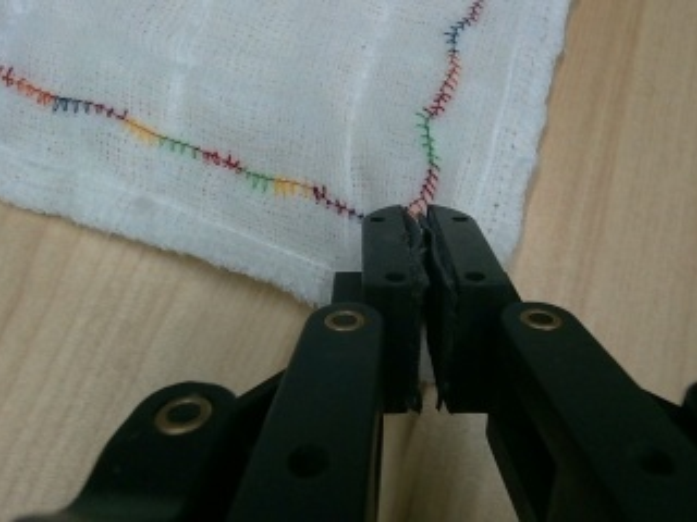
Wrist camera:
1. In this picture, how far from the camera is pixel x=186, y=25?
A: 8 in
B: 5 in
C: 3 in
B
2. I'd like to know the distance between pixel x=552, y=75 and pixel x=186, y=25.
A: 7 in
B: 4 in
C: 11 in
B
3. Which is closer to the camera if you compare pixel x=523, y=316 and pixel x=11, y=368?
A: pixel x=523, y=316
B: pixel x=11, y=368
A
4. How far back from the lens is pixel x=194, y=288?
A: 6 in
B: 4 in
B
